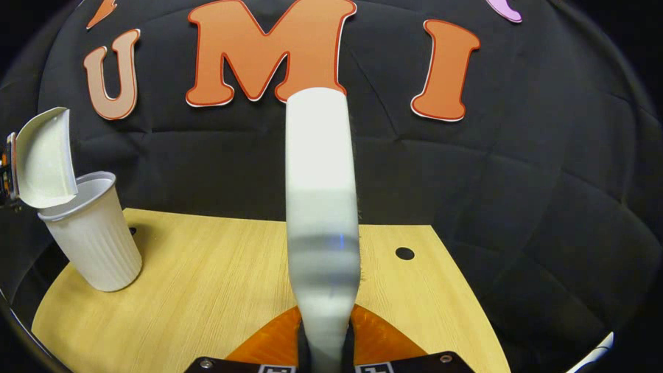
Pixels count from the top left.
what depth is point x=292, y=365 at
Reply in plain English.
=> About 6.7 cm.
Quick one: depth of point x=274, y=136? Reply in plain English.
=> Maybe 51.1 cm.
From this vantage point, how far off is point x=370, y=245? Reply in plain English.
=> That's 52.8 cm.
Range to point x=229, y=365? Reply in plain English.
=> Somewhere near 6.0 cm.
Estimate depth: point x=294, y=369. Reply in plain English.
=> 6.4 cm or so.
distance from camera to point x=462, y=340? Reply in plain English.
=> 26.0 cm or so.
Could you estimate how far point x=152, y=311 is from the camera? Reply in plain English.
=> It's roughly 25.5 cm from the lens.
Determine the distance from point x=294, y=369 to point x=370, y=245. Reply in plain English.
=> Somewhere around 48.2 cm.
